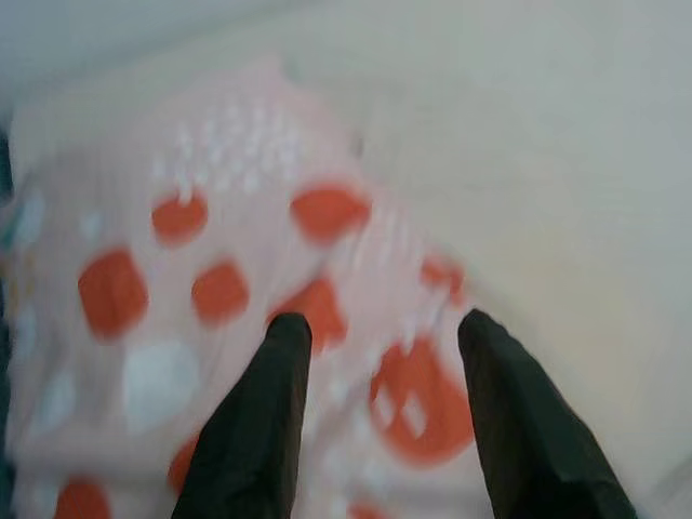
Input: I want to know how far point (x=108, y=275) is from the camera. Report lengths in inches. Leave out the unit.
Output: 11.7
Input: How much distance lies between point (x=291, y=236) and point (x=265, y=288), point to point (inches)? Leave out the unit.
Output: 1.8
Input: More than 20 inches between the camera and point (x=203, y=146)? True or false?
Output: False
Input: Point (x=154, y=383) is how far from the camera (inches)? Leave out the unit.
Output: 9.6
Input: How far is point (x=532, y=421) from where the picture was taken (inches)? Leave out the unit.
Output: 2.7
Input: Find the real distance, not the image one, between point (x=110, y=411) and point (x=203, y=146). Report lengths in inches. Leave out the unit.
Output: 8.3
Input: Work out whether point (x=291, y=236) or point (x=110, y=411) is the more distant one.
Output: point (x=291, y=236)
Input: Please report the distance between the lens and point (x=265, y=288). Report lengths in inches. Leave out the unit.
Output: 11.0
